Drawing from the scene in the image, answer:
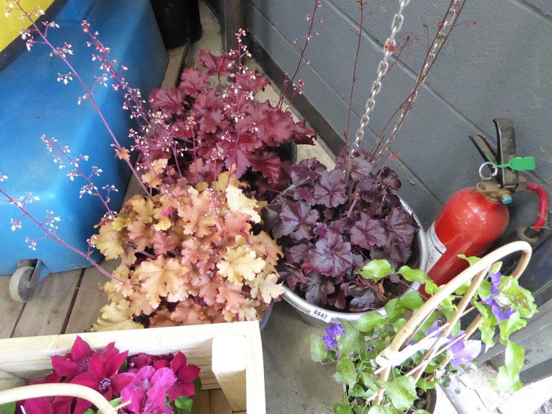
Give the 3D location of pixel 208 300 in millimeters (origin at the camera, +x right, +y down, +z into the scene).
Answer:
(-158, 216, 835)

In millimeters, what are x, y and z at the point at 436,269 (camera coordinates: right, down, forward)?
(471, 184, 1058)

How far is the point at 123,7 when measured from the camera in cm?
142

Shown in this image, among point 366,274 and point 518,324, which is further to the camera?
point 366,274

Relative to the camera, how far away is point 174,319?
850mm

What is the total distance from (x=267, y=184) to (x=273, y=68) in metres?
0.97

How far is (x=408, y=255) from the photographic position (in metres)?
0.96

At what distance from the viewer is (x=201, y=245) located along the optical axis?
0.84 m

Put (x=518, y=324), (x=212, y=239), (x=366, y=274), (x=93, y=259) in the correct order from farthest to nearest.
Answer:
(x=93, y=259), (x=212, y=239), (x=366, y=274), (x=518, y=324)

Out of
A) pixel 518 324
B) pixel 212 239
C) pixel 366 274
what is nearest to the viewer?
pixel 518 324

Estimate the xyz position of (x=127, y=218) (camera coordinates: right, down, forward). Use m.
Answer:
(-0.40, 0.03, 0.96)

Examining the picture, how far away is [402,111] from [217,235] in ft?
2.35

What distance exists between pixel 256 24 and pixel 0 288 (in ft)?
5.23

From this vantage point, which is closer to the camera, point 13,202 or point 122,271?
point 13,202

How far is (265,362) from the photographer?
1163mm

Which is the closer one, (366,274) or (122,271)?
(366,274)

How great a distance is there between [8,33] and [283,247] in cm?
90

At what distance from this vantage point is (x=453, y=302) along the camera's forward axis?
1.15 m

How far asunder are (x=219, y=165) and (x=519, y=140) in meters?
0.76

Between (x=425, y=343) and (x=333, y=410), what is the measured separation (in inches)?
24.6

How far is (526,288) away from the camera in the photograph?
34.8 inches

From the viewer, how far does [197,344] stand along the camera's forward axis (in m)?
0.71

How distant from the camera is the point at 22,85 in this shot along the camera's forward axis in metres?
1.11
